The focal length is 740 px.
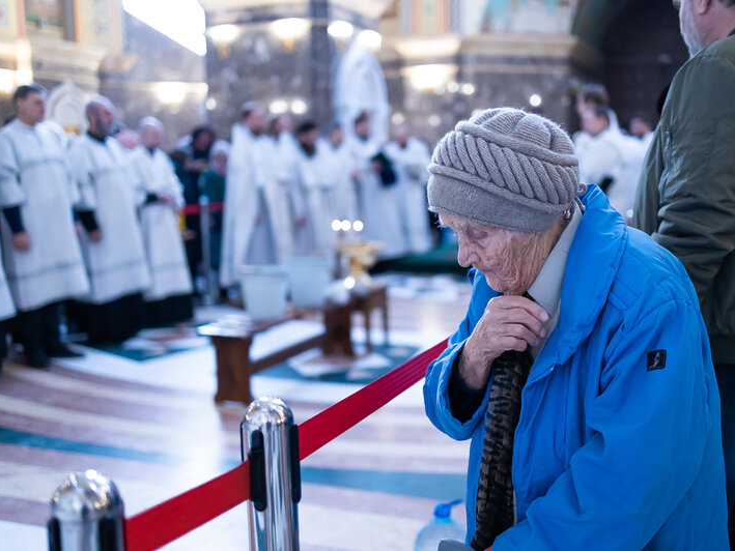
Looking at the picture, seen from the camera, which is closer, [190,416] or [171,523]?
[171,523]

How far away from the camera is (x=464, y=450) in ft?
12.3

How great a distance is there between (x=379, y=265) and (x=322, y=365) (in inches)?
217

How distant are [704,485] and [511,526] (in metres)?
0.37

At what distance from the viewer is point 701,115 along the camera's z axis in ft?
5.98

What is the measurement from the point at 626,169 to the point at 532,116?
6.07 meters

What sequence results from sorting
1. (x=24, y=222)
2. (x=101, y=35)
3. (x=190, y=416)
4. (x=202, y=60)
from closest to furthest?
(x=190, y=416), (x=24, y=222), (x=101, y=35), (x=202, y=60)

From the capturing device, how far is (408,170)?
428 inches

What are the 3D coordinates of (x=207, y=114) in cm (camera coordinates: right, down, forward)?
(-229, -232, 1062)

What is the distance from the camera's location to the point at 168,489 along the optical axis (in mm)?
3274

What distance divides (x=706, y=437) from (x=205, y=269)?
25.3 ft

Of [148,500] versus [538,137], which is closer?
[538,137]

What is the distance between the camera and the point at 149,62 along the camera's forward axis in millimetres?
11468

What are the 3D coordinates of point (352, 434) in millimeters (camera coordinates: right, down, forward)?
(-79, 870, 4029)

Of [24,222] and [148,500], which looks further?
[24,222]

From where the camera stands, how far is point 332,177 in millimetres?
9202

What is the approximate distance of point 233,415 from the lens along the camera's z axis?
435 centimetres

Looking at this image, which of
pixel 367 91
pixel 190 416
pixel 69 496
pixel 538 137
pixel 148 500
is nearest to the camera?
pixel 69 496

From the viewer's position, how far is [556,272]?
141cm

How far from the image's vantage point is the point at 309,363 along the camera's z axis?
220 inches

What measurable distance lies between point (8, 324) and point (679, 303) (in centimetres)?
545

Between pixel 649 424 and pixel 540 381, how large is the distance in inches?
8.4

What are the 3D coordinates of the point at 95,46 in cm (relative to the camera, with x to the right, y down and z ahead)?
(-296, -250, 806)
